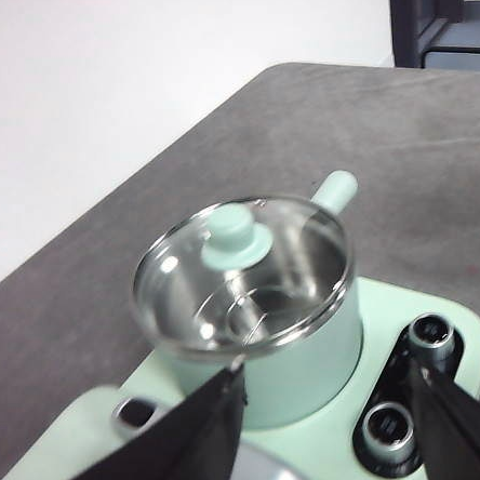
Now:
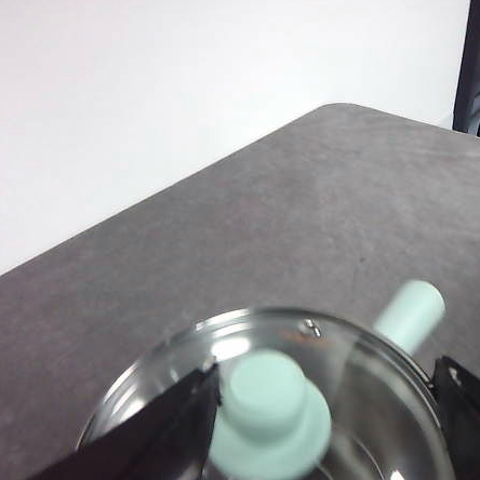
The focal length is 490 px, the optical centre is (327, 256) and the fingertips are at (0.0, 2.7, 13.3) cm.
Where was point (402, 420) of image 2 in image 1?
[324, 247]
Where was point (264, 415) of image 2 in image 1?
[229, 229]
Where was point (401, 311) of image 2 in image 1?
[326, 191]
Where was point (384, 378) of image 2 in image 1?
[311, 226]
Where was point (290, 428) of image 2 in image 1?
[247, 240]
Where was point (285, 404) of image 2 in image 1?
[241, 222]
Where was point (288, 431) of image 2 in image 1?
[246, 243]
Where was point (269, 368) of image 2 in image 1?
[230, 209]
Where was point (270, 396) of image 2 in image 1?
[232, 221]
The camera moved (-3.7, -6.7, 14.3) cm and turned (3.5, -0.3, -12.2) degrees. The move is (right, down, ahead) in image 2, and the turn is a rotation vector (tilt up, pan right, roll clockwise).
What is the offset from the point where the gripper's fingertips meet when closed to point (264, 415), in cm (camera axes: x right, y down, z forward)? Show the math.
In image 1: (229, 229)
Lens distortion: small
Without the rotation = (229, 229) rotated by (-3.5, 0.3, 12.2) degrees = (237, 239)
Disparity in y = 239 - 415 = -176 px
Pixels from centre = 239 - 256 = -17 px
Depth = (focal length * move down - pixels from centre * move ahead) / disparity = (490 * (-6.7) - (-17) * 14.3) / (-176) = (-3283 - (-243.1)) / (-176) = -3039.9 / (-176) = 17.3 cm
Right of the camera = (x - centre x) * depth / focal length = (264 - 327) * 17.3 / 490 = -2.2 cm
Down from the camera = (y - centre y) * depth / focal length = (415 - 256) * 17.3 / 490 = 5.6 cm
From the fingertips = (right, down, depth) - fingertips = (-2.2, 5.6, 17.3) - (0.0, 2.7, 13.3) = (-2.2, 2.9, 4.0) cm
Would the fingertips close on that exact spot? no
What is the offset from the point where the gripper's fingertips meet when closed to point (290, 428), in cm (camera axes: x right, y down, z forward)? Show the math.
In image 1: (247, 240)
Lens distortion: small
Without the rotation = (247, 240) rotated by (-3.5, 0.3, 12.2) degrees = (252, 253)
Disparity in y = 253 - 428 = -175 px
Pixels from centre = 253 - 256 = -3 px
Depth = (focal length * move down - pixels from centre * move ahead) / disparity = (490 * (-6.7) - (-3) * 14.3) / (-175) = (-3283 - (-42.9)) / (-175) = -3240.1 / (-175) = 18.5 cm
Right of the camera = (x - centre x) * depth / focal length = (290 - 327) * 18.5 / 490 = -1.4 cm
Down from the camera = (y - centre y) * depth / focal length = (428 - 256) * 18.5 / 490 = 6.5 cm
From the fingertips = (right, down, depth) - fingertips = (-1.4, 6.5, 18.5) - (0.0, 2.7, 13.3) = (-1.4, 3.8, 5.2) cm
Would the fingertips close on that exact spot? no
